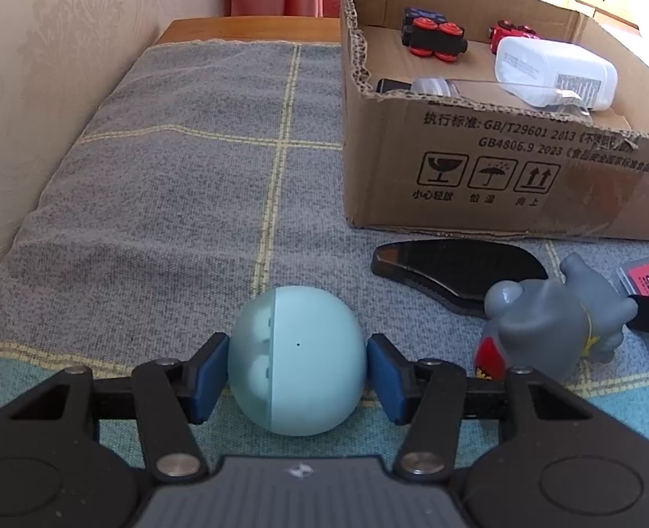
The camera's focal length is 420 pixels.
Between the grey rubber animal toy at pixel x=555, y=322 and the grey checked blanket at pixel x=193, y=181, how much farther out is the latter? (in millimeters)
~89 millimetres
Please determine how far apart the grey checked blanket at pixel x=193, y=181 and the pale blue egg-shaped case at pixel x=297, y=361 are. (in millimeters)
~129 millimetres
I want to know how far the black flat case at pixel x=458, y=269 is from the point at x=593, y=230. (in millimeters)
~97 millimetres
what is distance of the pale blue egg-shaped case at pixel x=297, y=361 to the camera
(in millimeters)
~127 millimetres
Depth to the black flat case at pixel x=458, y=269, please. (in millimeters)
~180 millimetres
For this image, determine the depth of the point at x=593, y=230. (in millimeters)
~200 millimetres
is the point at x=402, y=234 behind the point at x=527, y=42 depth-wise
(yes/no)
no
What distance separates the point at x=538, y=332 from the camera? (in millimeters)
~123 millimetres
